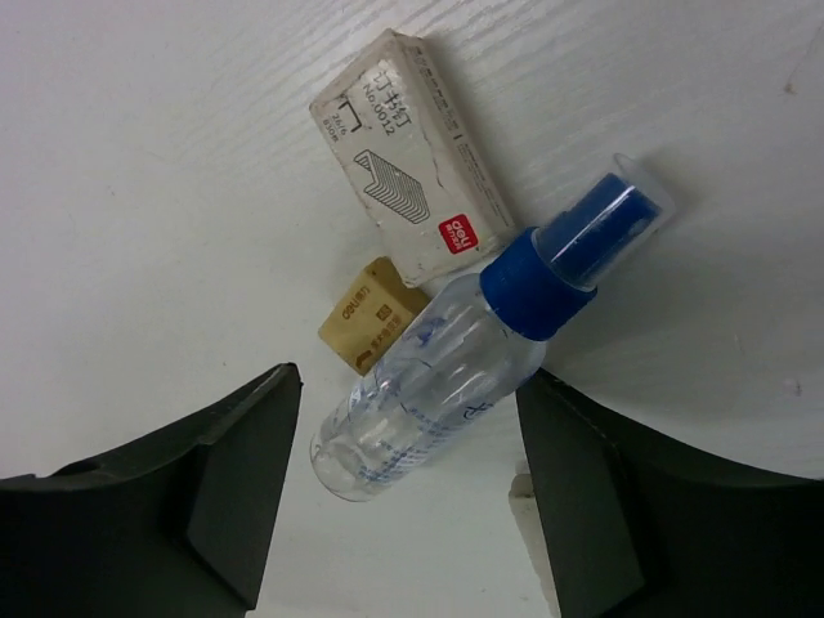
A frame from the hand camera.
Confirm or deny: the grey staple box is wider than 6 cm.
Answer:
no
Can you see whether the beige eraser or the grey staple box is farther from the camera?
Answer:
beige eraser
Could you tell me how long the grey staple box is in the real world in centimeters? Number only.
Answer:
5.6
